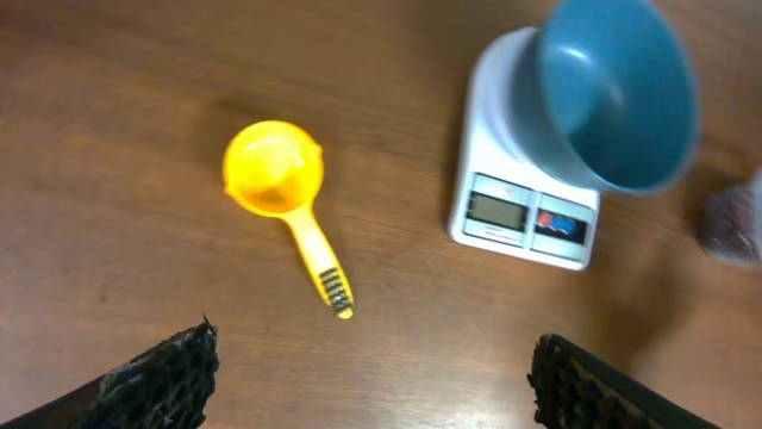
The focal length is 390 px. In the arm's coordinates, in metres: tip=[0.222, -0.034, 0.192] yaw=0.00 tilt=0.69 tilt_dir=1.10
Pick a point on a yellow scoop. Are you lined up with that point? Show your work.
Yellow scoop: at (274, 161)
Spot straight below the gripper: (283, 297)
Gap right in the picture: about -0.013 m
Gap up in the picture: about 0.099 m
Picture right, in the arm's axes = (cos(yaw), sin(yaw)) = (cos(0.00), sin(0.00)) = (1.000, 0.000)
Picture up, in the arm's axes = (-sin(yaw), cos(yaw)) = (0.000, 1.000)
Move = gap right * picture right + gap up * picture up = -0.013 * (1.000, 0.000) + 0.099 * (0.000, 1.000) = (-0.013, 0.099) m
Goal = tip + move = (0.222, -0.034) + (-0.013, 0.099) = (0.209, 0.065) m
Distance to move = sqrt((-0.013)^2 + 0.099^2) = 0.100 m
Lined up (within 0.02 m)? 0.100 >= 0.02, so no
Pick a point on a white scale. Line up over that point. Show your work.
White scale: at (525, 216)
Spot straight below the gripper: (283, 297)
Gap right in the picture: about 0.211 m
Gap up in the picture: about 0.071 m
Picture right, in the arm's axes = (cos(yaw), sin(yaw)) = (cos(0.00), sin(0.00)) = (1.000, 0.000)
Picture up, in the arm's axes = (-sin(yaw), cos(yaw)) = (0.000, 1.000)
Move = gap right * picture right + gap up * picture up = 0.211 * (1.000, 0.000) + 0.071 * (0.000, 1.000) = (0.211, 0.071) m
Goal = tip + move = (0.222, -0.034) + (0.211, 0.071) = (0.433, 0.037) m
Distance to move = sqrt(0.211^2 + 0.071^2) = 0.223 m
Lined up before the move (within 0.02 m)? 0.223 >= 0.02, so no
